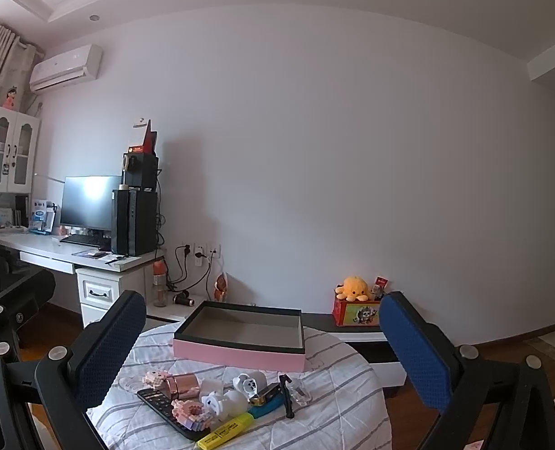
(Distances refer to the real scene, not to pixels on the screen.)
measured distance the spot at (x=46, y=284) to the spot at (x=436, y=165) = 1.97 m.
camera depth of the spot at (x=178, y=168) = 1.67 m.
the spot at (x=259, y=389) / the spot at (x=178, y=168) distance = 1.52 m.
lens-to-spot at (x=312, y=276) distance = 1.66 m.
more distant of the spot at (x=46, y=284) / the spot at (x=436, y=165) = The spot at (x=436, y=165).
